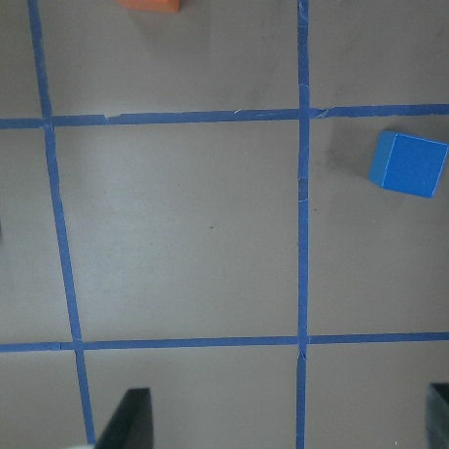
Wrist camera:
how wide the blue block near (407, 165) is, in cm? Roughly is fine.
About 6 centimeters
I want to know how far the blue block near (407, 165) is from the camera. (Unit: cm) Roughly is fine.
About 39 centimeters
